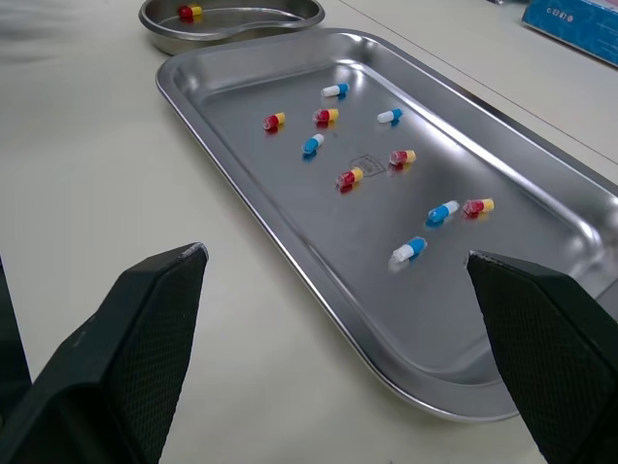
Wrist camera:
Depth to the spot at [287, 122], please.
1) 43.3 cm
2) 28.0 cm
2)
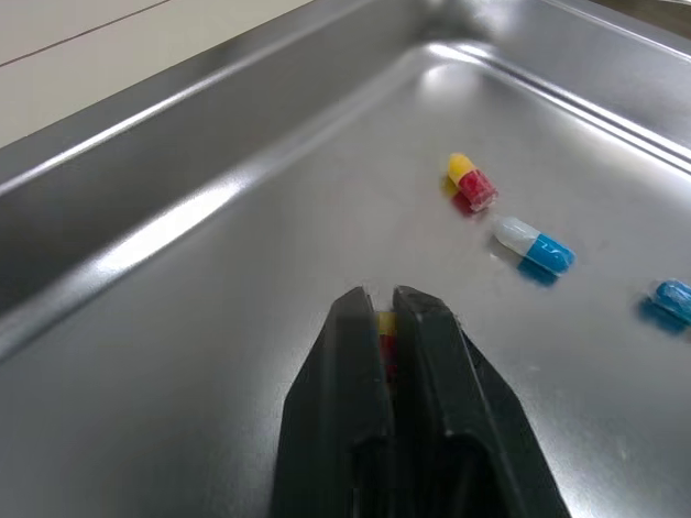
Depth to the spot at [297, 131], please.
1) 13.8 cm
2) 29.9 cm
1)
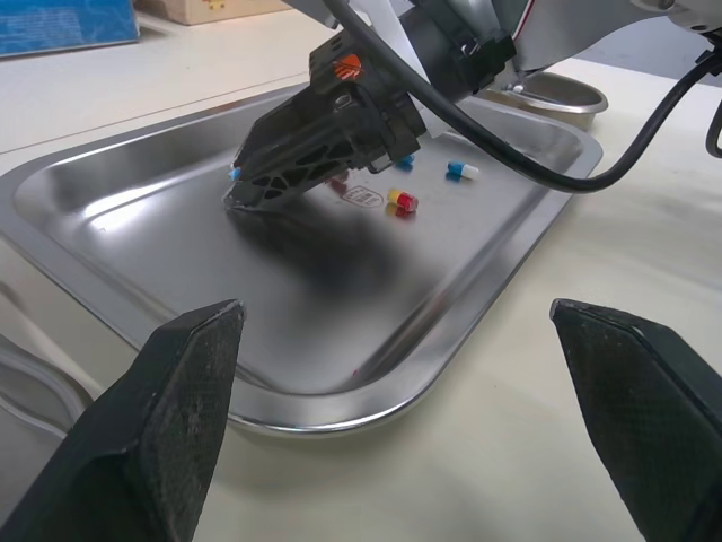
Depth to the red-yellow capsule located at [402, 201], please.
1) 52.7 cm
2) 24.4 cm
2)
